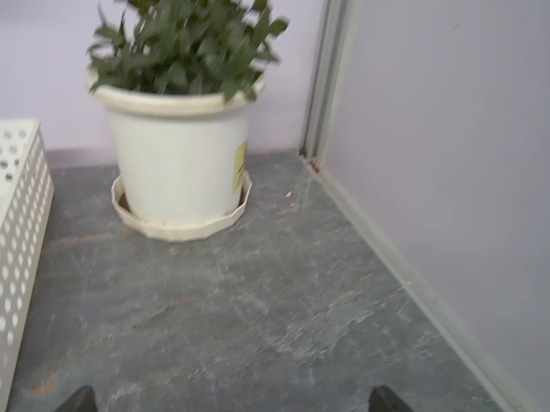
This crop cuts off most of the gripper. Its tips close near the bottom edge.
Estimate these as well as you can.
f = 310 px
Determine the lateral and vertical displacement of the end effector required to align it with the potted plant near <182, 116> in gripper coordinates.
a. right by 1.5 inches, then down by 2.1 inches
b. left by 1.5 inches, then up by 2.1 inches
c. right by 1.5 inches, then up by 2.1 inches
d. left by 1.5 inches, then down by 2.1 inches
b.

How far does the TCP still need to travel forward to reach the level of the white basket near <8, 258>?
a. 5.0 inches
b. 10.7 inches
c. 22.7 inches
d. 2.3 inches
a.

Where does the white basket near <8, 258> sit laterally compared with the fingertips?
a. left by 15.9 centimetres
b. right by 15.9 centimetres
a.

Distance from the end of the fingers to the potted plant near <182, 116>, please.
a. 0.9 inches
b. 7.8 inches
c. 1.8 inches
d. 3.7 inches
b.

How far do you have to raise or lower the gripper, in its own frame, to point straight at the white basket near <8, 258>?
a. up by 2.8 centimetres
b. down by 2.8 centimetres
b.

